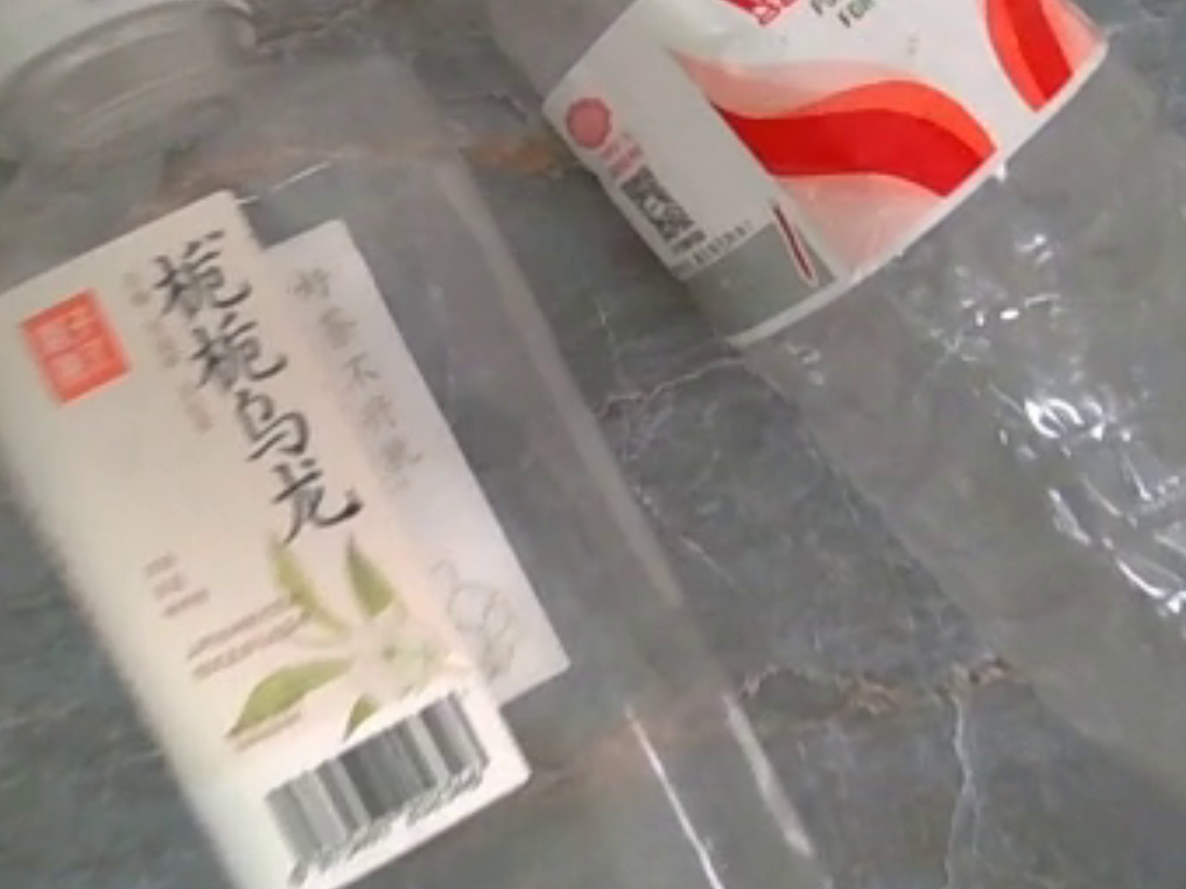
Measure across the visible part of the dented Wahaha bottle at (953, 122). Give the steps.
Physical span: about 6.6 cm
Edges: (715, 322), (1082, 14)
Apparent span = sqrt((1082 - 715)^2 + (322 - 14)^2) = 479 px
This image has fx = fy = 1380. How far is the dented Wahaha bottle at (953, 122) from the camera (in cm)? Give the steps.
Distance = focal length * physical span / apparent span = 1380 * 6.6 / 479 = 19.0 cm
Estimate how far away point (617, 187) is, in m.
0.21
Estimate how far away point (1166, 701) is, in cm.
20.1
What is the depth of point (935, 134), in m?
0.18
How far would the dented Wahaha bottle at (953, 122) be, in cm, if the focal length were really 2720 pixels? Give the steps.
Distance = focal length * physical span / apparent span = 2720 * 6.6 / 479 = 37.5 cm
